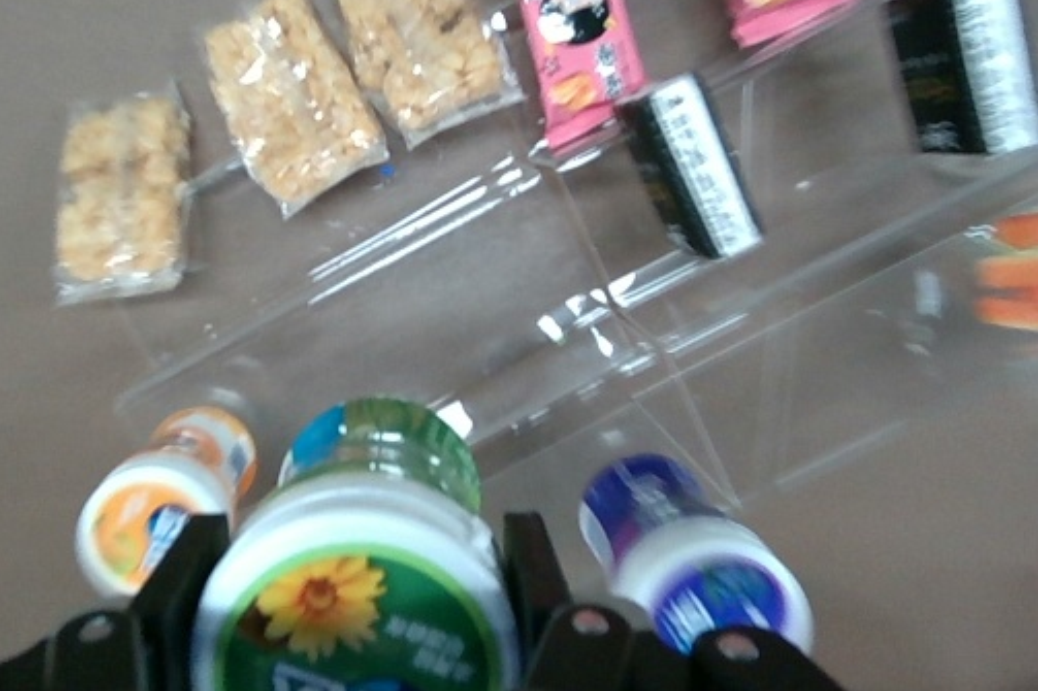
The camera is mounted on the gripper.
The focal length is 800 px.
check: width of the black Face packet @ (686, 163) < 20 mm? No.
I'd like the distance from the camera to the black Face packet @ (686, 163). 31.3 cm.
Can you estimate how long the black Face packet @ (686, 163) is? 7.4 cm.
